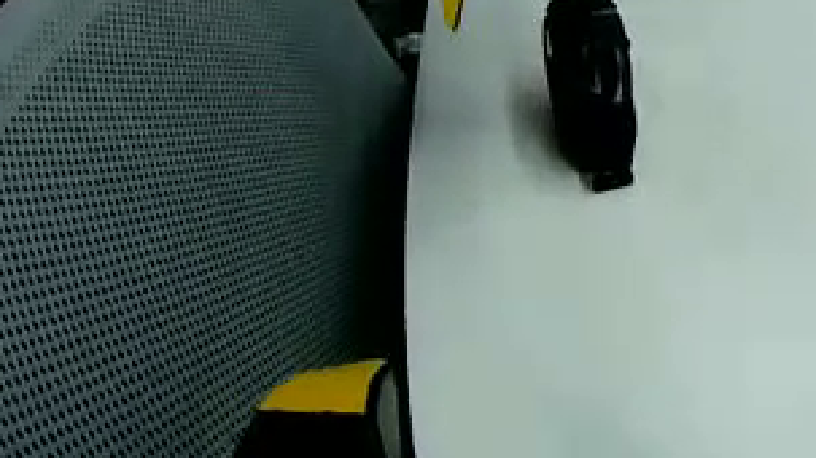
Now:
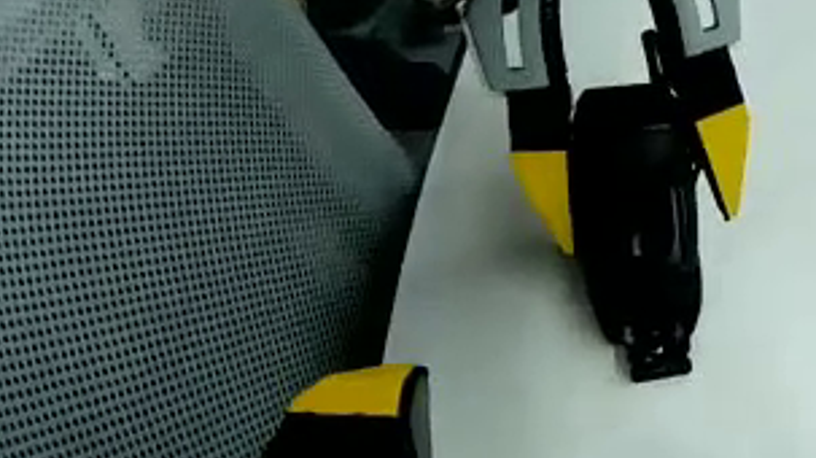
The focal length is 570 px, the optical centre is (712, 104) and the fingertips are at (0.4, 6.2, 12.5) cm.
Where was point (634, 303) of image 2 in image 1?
[591, 142]
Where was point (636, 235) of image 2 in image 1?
[597, 74]
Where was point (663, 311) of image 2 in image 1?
[613, 153]
